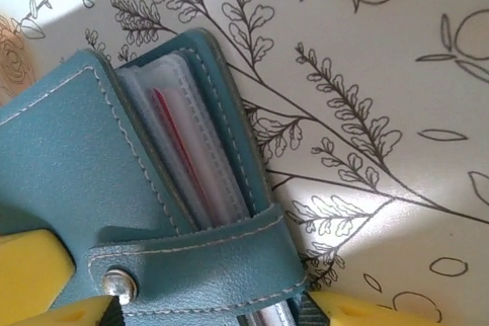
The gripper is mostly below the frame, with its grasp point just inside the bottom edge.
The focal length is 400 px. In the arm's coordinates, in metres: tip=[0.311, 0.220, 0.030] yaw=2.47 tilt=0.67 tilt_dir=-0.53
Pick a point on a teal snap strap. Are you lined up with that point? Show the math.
Teal snap strap: at (205, 263)
Where the gripper would land if lowered vertically: (212, 311)
Error right in the image: about -0.001 m
Error up in the image: about 0.016 m
Image right, in the arm's axes = (cos(yaw), sin(yaw)) = (cos(2.47), sin(2.47)) = (-0.783, 0.622)
Image up, in the arm's axes = (-sin(yaw), cos(yaw)) = (-0.622, -0.783)
Move = error right * image right + error up * image up = -0.001 * (-0.783, 0.622) + 0.016 * (-0.622, -0.783) = (-0.009, -0.013) m
New position = tip + move = (0.311, 0.220) + (-0.009, -0.013) = (0.302, 0.207) m
Distance to move = sqrt((-0.009)^2 + (-0.013)^2) = 0.016 m
Lined up (within 0.02 m)? 0.016 < 0.02, so yes
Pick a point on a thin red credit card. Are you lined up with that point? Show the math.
Thin red credit card: at (182, 156)
Where the gripper would land if lowered vertically: (212, 311)
Error right in the image: about -0.012 m
Error up in the image: about 0.036 m
Image right, in the arm's axes = (cos(yaw), sin(yaw)) = (cos(2.47), sin(2.47)) = (-0.783, 0.622)
Image up, in the arm's axes = (-sin(yaw), cos(yaw)) = (-0.622, -0.783)
Move = error right * image right + error up * image up = -0.012 * (-0.783, 0.622) + 0.036 * (-0.622, -0.783) = (-0.013, -0.036) m
New position = tip + move = (0.311, 0.220) + (-0.013, -0.036) = (0.298, 0.184) m
Distance to move = sqrt((-0.013)^2 + (-0.036)^2) = 0.038 m
Lined up (within 0.02 m)? 0.038 >= 0.02, so no
